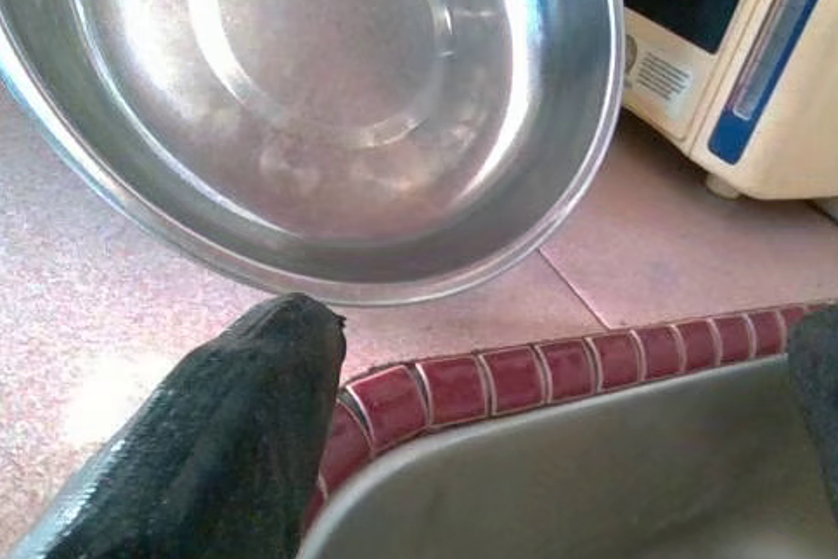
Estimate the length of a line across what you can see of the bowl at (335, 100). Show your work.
True size ~ 15.1 cm
Endpoints: (19, 100), (618, 100)
Size in the image = 618 - 19 = 599 px
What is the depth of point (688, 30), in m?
0.32
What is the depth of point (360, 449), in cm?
17.7
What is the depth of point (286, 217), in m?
0.19
